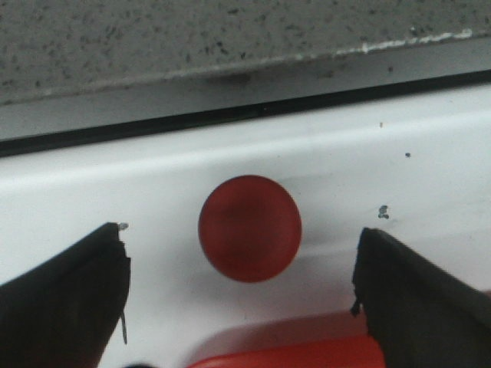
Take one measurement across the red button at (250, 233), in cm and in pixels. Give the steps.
Physical size ~ 4.0 cm
Opposite edges: (250, 175), (250, 281)
Size in the image = 281 - 175 = 106 px
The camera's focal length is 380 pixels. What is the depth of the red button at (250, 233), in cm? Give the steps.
Distance = focal length * physical size / size in the image = 380 * 4.0 / 106 = 14.3 cm
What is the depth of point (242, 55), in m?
0.128
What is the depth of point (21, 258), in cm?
21.2
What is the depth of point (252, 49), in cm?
12.8
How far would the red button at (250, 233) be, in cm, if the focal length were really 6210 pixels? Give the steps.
Distance = focal length * physical size / size in the image = 6210 * 4.0 / 106 = 234.3 cm
